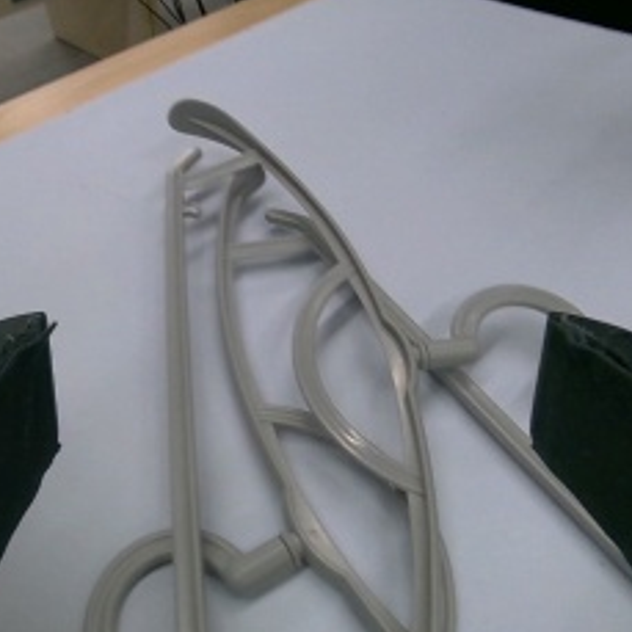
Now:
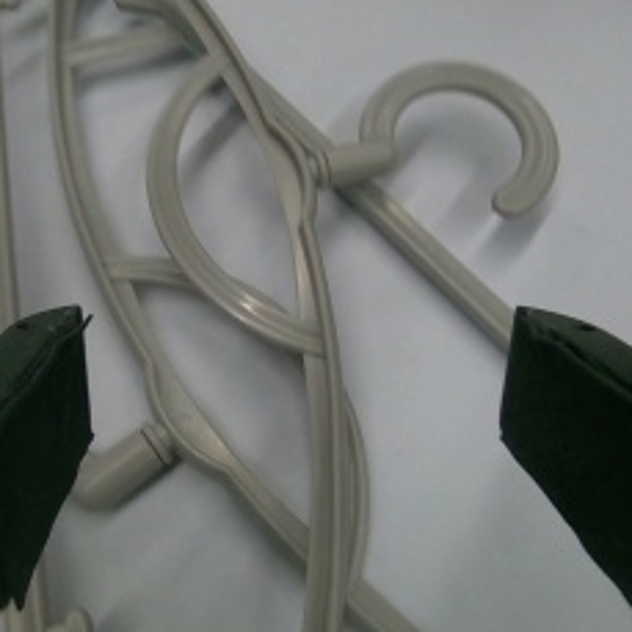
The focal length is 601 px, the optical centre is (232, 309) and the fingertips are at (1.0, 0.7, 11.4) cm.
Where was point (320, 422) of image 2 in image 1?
[420, 546]
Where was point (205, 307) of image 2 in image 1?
[329, 450]
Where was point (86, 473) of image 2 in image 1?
[234, 564]
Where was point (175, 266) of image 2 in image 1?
[306, 410]
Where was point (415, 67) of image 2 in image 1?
[494, 287]
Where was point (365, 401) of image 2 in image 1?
[454, 542]
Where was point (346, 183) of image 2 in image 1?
[439, 367]
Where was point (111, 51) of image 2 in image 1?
[258, 250]
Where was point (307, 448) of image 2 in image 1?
[409, 569]
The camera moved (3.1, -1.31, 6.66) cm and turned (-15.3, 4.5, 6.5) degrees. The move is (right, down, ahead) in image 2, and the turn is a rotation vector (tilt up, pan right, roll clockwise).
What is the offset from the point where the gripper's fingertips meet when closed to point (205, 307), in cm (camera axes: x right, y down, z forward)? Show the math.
In image 1: (329, 450)
Lens distortion: small
Without the rotation = (329, 450) rotated by (15.3, -4.5, -6.5) degrees = (285, 278)
Shift in x = 285 - 205 = 80 px
Pixels from centre = 285 - 232 = 53 px
Depth = (focal length * move right - pixels from centre * move ahead) / shift = (601 * 3.1 - 53 * 6.66) / 80 = (1863.1 - 352.98) / 80 = 1510.12 / 80 = 18.9 cm
Right of the camera = (x - centre x) * depth / focal length = (205 - 232) * 18.9 / 601 = -0.8 cm
Down from the camera = (y - centre y) * depth / focal length = (307 - 309) * 18.9 / 601 = -0.1 cm
Offset = (right, down, depth) - fingertips = (-0.8, -0.1, 18.9) - (1.0, 0.7, 11.4) = (-1.8, -0.8, 7.5) cm
Between the fingers? no
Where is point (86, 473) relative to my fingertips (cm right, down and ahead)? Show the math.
In image 1: (234, 564)
Lens distortion: small
Without the rotation = (234, 564) rotated by (15.3, -4.5, -6.5) degrees = (206, 391)
Shift in x = 206 - 86 = 120 px
Pixels from centre = 206 - 232 = -26 px
Depth = (focal length * move right - pixels from centre * move ahead) / shift = (601 * 3.1 - (-26) * 6.66) / 120 = (1863.1 - (-173.16)) / 120 = 2036.26 / 120 = 17.0 cm
Right of the camera = (x - centre x) * depth / focal length = (86 - 232) * 17.0 / 601 = -4.1 cm
Down from the camera = (y - centre y) * depth / focal length = (473 - 309) * 17.0 / 601 = 4.6 cm
Offset = (right, down, depth) - fingertips = (-4.1, 4.6, 17.0) - (1.0, 0.7, 11.4) = (-5.1, 3.9, 5.6) cm
Between the fingers? no
